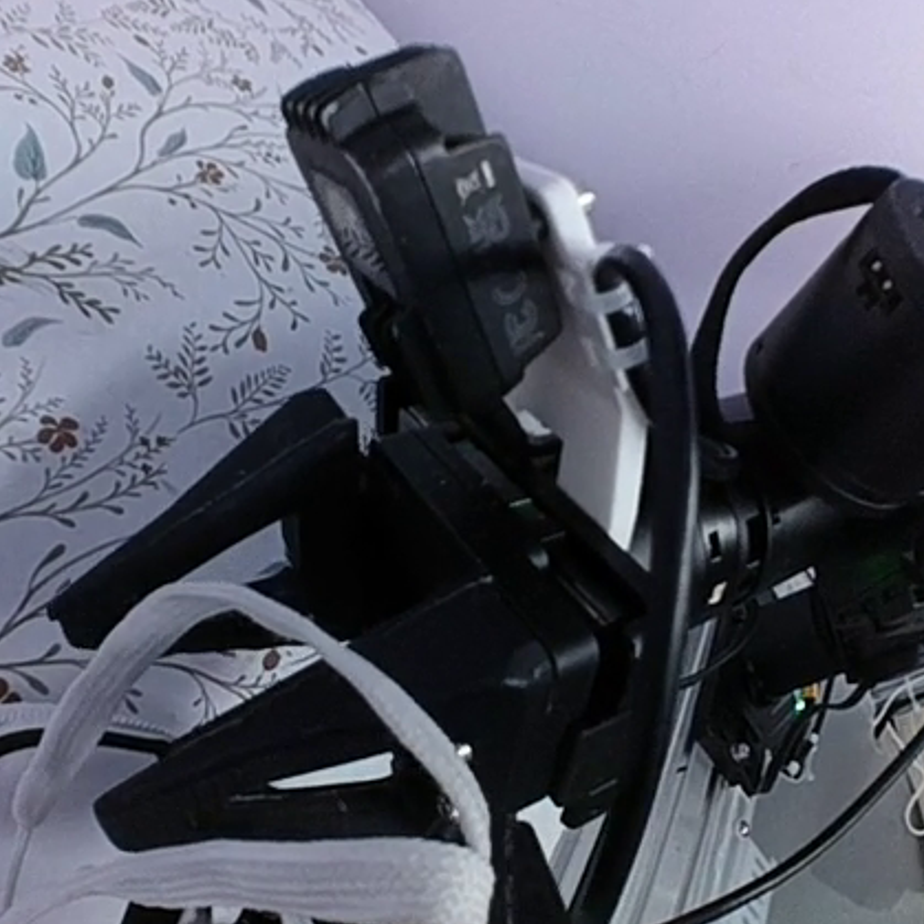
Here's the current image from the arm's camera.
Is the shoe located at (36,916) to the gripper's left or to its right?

left

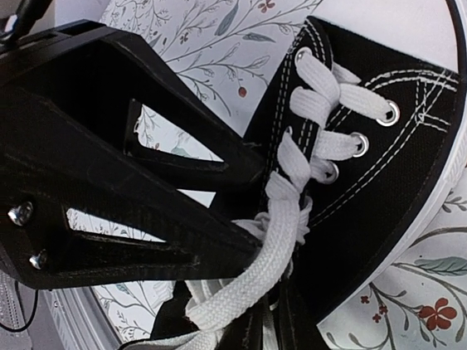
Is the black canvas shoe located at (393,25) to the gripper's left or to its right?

right

